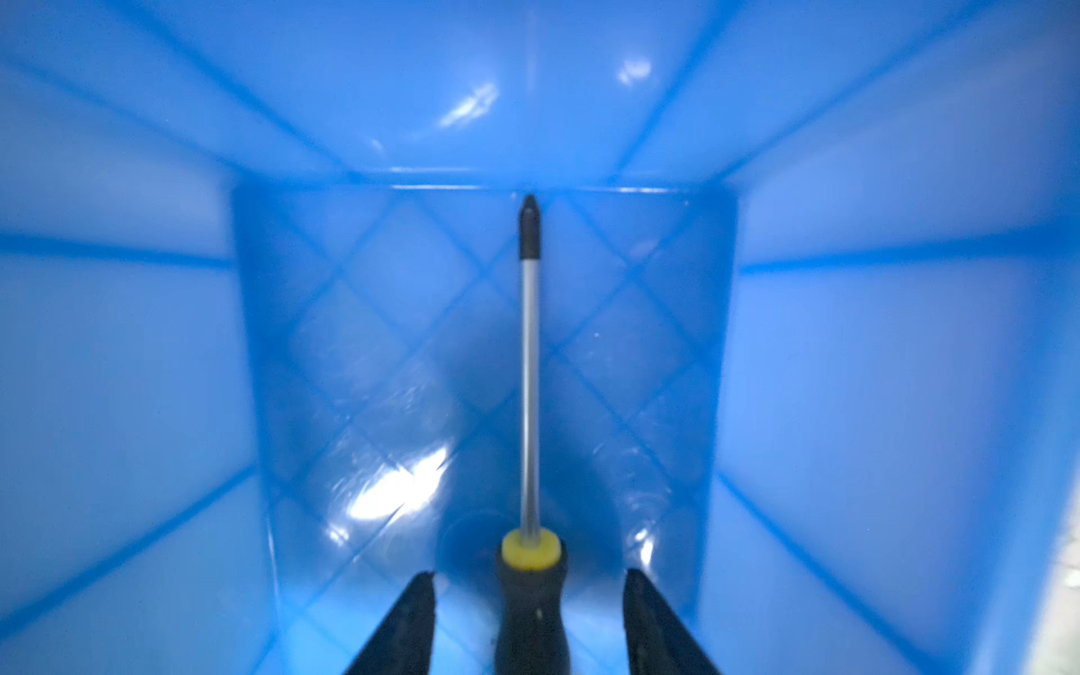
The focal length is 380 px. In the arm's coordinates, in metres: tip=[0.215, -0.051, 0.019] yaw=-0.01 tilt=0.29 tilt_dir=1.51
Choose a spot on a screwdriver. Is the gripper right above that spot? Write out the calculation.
Screwdriver: pixel (530, 561)
Going straight down, the gripper lands at: (525, 578)
Offset right in the picture ≈ 0.002 m
Offset up in the picture ≈ 0.004 m
Picture right, in the arm's axes = (cos(yaw), sin(yaw)) = (cos(-0.01), sin(-0.01)) = (1.000, -0.010)
Picture up, in the arm's axes = (-sin(yaw), cos(yaw)) = (0.010, 1.000)
Move = offset right × picture right + offset up × picture up = 0.002 × (1.000, -0.010) + 0.004 × (0.010, 1.000) = (0.002, 0.004) m
Target = tip + move = (0.215, -0.051) + (0.002, 0.004) = (0.217, -0.047) m
Distance to move = √(0.002² + 0.004²) = 0.004 m
Lined up (within 0.02 m)? 0.004 < 0.02, so yes
